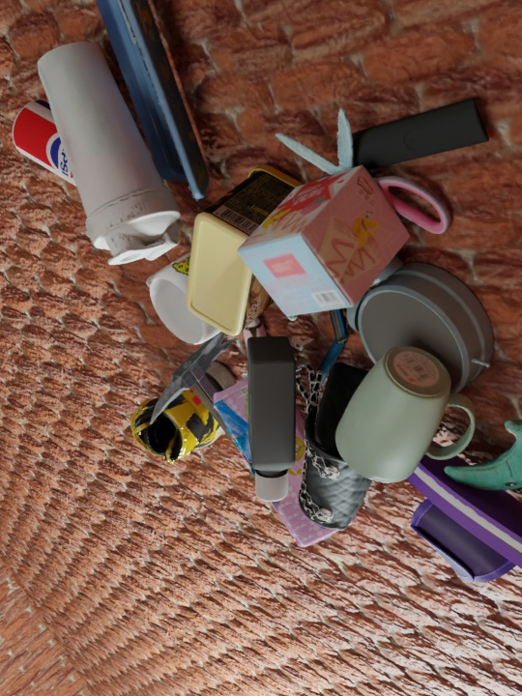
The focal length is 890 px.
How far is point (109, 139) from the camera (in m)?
0.860
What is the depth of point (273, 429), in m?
0.935
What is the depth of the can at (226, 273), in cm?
84.3
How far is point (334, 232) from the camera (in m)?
0.707
